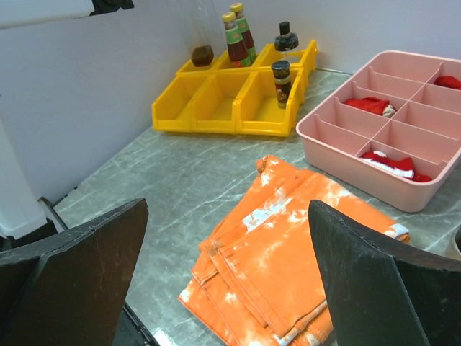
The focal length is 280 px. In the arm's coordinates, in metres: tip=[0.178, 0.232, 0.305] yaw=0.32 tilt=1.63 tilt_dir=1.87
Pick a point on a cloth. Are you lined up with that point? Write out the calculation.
Cloth: pixel (255, 287)
Going straight down, the gripper lands at: (295, 334)
Error right in the picture: about -0.048 m
Error up in the picture: about 0.063 m
Picture right, in the arm's axes = (cos(yaw), sin(yaw)) = (cos(0.32), sin(0.32)) = (0.949, 0.315)
Picture up, in the arm's axes = (-sin(yaw), cos(yaw)) = (-0.315, 0.949)
Move = error right * picture right + error up * picture up = -0.048 * (0.949, 0.315) + 0.063 * (-0.315, 0.949) = (-0.065, 0.045) m
Goal = tip + move = (0.178, 0.232) + (-0.065, 0.045) = (0.113, 0.277) m
Length of the move = sqrt((-0.065)^2 + 0.045^2) = 0.079 m
Lined up (within 0.02 m)? 0.079 >= 0.02, so no
